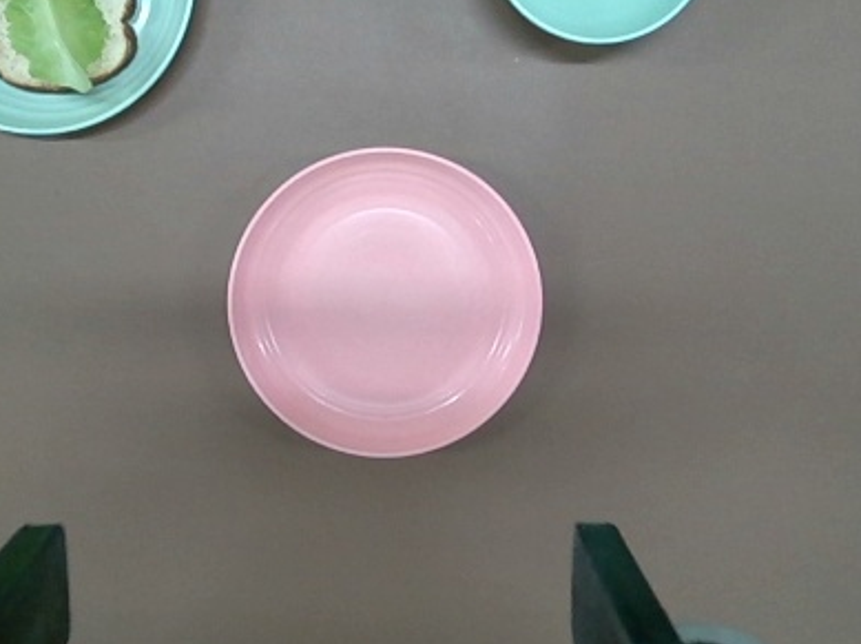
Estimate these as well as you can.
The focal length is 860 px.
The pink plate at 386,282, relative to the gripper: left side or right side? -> right
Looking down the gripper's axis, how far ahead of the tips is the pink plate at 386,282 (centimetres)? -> 40 cm
